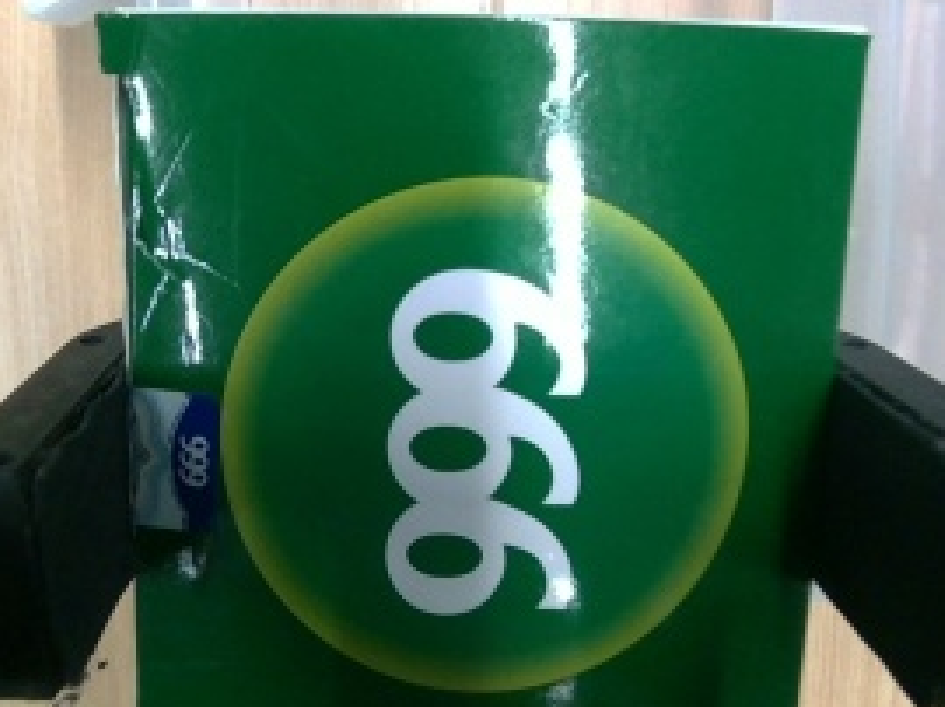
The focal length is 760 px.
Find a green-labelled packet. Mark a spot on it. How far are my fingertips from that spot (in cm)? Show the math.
Where the fingertips would meet: pixel (450, 366), depth ≈ 11.2 cm
Green-labelled packet: pixel (488, 218), depth ≈ 7.7 cm
Ahead = object depth − fingertip depth = 7.7 − 11.2 = -3.5 cm
Right of the fingertips ≈ 0.1 cm
Down from the fingertips ≈ -1.7 cm
Total distance = √(ahead² + right² + down²) = √((-3.5)² + 0.1² + (-1.7)²) = 3.9 cm
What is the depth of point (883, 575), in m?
0.075
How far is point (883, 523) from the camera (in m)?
0.074
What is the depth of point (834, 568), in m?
0.082
